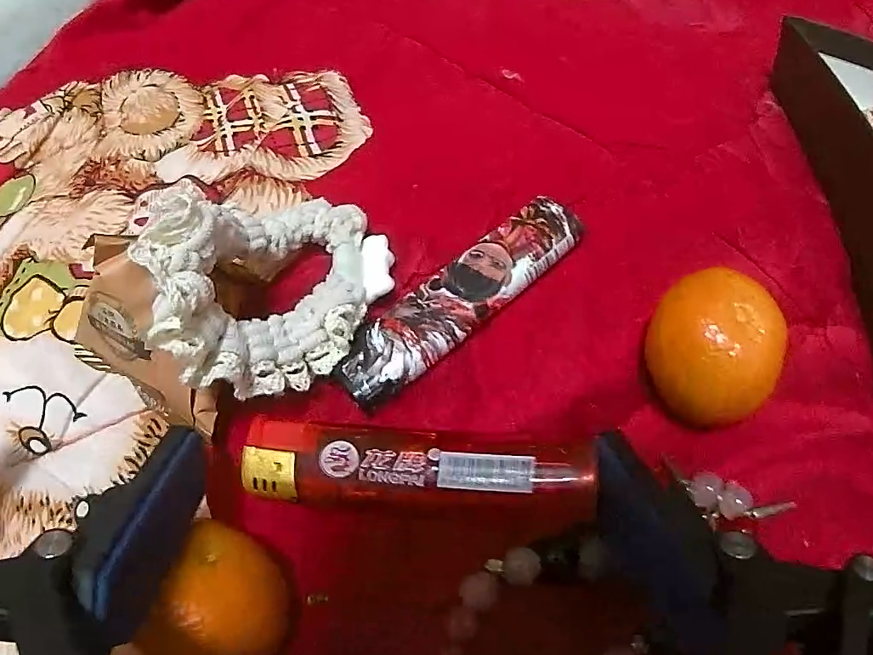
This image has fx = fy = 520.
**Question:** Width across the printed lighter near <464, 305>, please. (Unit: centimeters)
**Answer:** Around 1.8 cm across.

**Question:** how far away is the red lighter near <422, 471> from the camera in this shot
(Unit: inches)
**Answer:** I'd say 3.9 in.

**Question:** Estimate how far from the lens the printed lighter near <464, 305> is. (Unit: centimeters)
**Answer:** The printed lighter near <464, 305> sits about 12.7 cm away.

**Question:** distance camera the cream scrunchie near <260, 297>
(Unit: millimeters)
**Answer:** Approximately 146 mm.

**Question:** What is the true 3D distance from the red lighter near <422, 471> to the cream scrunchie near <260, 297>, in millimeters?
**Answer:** Roughly 72 mm in a straight line.

